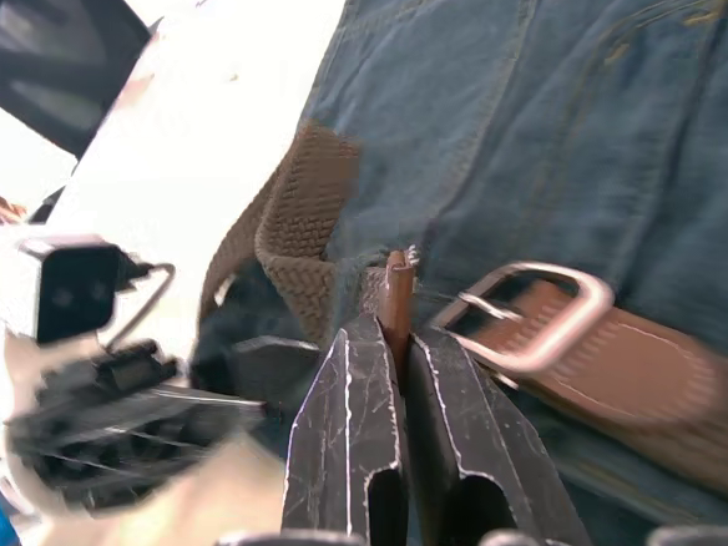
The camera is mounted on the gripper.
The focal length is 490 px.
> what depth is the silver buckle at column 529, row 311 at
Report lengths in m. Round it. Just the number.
0.14
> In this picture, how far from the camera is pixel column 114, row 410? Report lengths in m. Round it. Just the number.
0.17
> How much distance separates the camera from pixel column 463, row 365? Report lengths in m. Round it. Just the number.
0.08
